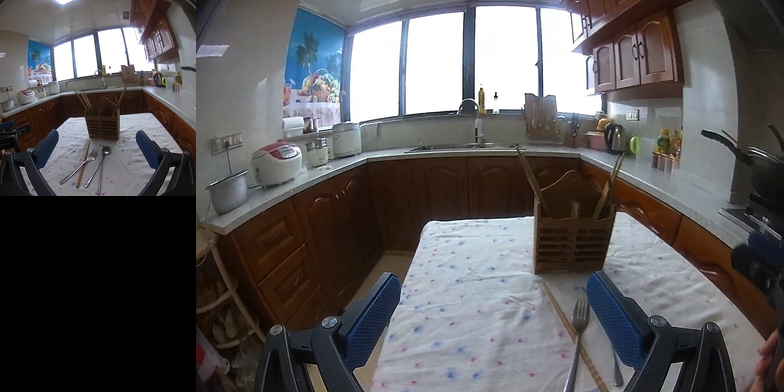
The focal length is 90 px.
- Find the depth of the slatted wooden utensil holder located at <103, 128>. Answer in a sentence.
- The slatted wooden utensil holder located at <103, 128> appears at a camera distance of 0.390 metres.
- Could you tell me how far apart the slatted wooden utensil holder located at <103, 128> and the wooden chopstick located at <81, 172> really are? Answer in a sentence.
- In the real scene, the slatted wooden utensil holder located at <103, 128> and the wooden chopstick located at <81, 172> are separated by 0.210 metres, point to point.
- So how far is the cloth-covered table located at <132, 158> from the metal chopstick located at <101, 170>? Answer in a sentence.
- Taking depth into account, the cloth-covered table located at <132, 158> and the metal chopstick located at <101, 170> are 0.113 metres apart.
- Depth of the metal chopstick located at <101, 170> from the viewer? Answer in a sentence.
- Measured from the camera, the metal chopstick located at <101, 170> is 0.223 metres away.
